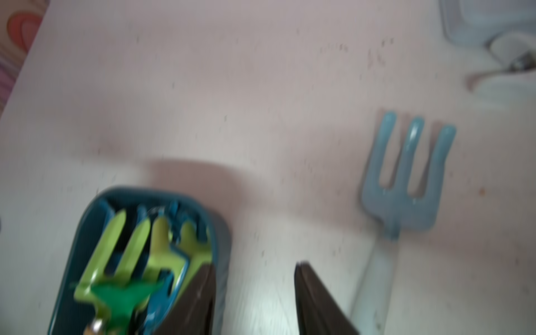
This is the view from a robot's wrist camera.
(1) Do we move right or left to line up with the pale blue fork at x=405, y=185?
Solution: right
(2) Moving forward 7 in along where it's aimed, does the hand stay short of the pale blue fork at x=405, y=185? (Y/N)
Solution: N
